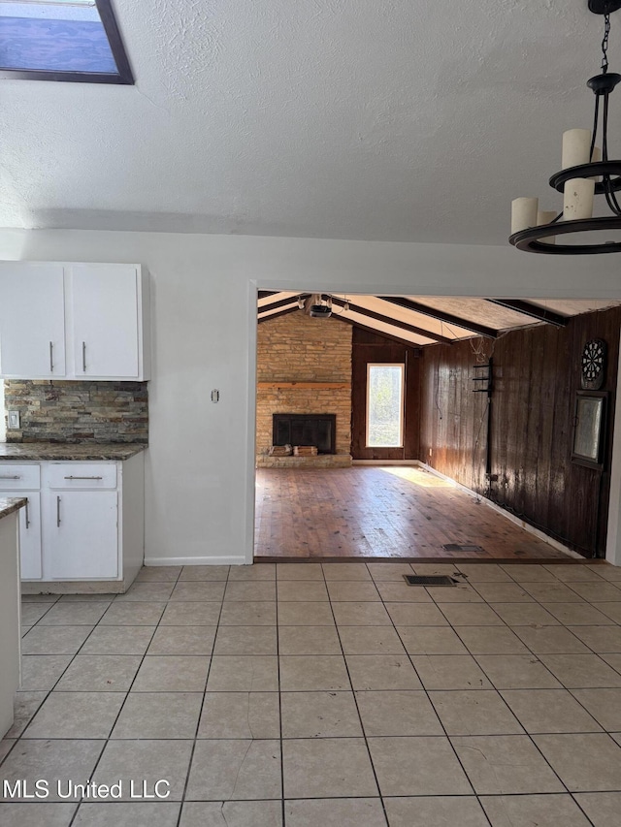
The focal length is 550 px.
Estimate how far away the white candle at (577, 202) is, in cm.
145.7
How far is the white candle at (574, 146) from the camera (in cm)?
147.4
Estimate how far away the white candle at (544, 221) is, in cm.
180.9
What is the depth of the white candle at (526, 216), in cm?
167.5
